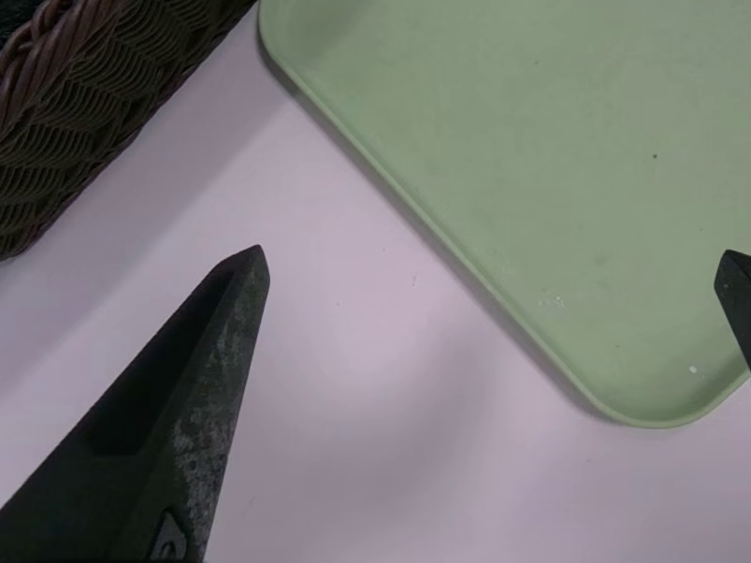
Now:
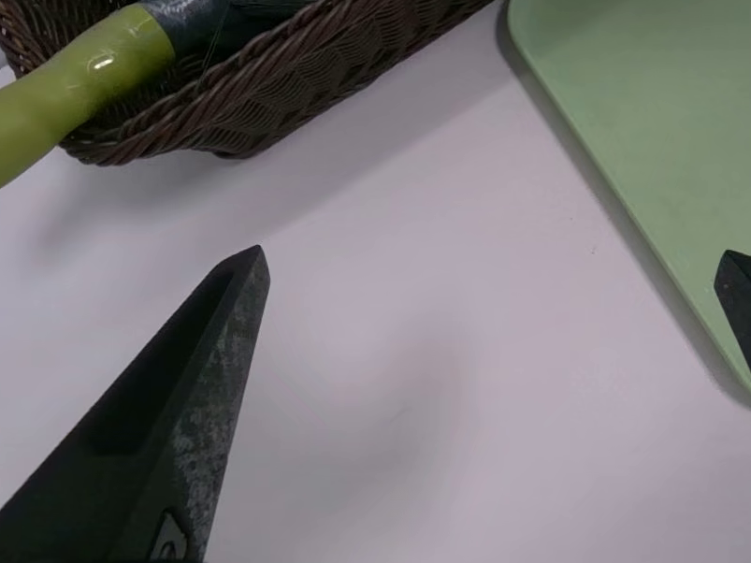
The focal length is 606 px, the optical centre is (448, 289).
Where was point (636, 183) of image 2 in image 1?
[443, 195]
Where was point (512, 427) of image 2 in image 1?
[368, 498]
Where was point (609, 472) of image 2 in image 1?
[479, 524]
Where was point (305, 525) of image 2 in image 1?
out of view
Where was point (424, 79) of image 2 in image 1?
[191, 120]
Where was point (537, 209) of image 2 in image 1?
[344, 246]
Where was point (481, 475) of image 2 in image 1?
[348, 557]
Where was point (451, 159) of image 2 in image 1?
[241, 209]
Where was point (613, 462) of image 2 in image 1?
[480, 512]
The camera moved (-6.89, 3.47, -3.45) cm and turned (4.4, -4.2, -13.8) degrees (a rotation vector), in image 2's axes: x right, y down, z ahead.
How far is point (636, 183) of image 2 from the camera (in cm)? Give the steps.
Same point in image 1: (443, 195)
Lens distortion: small
Without the rotation = (443, 195) rotated by (-4.4, 4.2, 13.8) degrees = (504, 248)
Shift in x = 504 − 636 = -132 px
Pixels from centre = 504 − 448 = 56 px
Depth = (focal length × move right − pixels from centre × move ahead) ÷ shift = (606 × (-6.89) − 56 × (-3.45)) ÷ (-132) = (-4175.34 − (-193.2)) ÷ (-132) = -3982.14 ÷ (-132) = 30.2 cm
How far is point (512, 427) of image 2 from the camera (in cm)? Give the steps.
Same point in image 1: (368, 498)
Lens distortion: small
Without the rotation = (368, 498) rotated by (-4.4, 4.2, 13.8) degrees = (357, 528)
Shift in x = 357 − 512 = -155 px
Pixels from centre = 357 − 448 = -91 px
Depth = (focal length × move right − pixels from centre × move ahead) ÷ shift = (606 × (-6.89) − (-91) × (-3.45)) ÷ (-155) = (-4175.34 − 313.95) ÷ (-155) = -4489.29 ÷ (-155) = 29.0 cm
